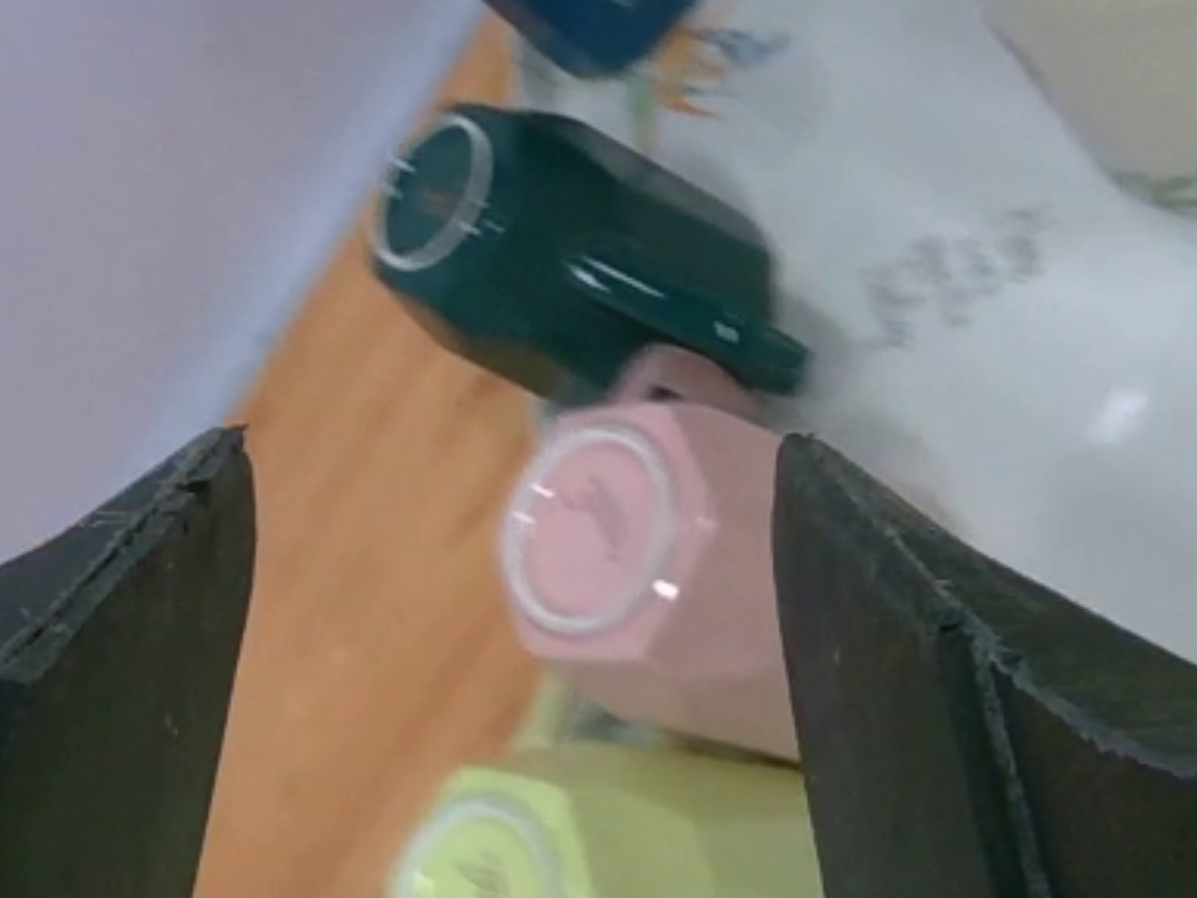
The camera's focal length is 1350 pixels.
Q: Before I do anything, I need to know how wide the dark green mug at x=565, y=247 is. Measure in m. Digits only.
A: 0.078
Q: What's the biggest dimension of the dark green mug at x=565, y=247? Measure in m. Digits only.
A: 0.132
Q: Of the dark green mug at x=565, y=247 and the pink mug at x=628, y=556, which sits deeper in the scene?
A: dark green mug
